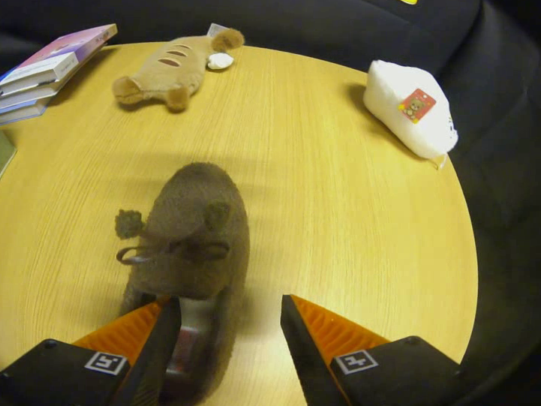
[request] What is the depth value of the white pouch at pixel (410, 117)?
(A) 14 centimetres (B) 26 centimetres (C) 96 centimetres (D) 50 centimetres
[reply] (B) 26 centimetres
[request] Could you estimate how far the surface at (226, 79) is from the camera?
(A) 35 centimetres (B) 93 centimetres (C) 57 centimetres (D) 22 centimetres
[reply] (A) 35 centimetres
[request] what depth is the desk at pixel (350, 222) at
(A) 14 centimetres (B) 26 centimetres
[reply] (B) 26 centimetres
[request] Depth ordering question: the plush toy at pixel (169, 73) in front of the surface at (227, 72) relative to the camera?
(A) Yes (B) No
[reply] (A) Yes
